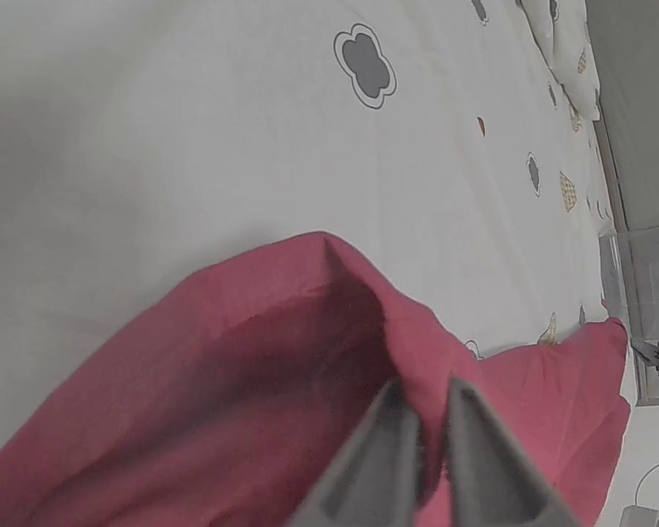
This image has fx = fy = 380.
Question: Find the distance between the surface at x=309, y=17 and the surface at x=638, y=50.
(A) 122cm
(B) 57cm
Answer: (A)

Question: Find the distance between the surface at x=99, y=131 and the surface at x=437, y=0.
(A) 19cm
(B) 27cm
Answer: (B)

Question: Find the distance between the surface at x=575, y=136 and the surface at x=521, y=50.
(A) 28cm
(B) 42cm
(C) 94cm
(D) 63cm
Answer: (A)

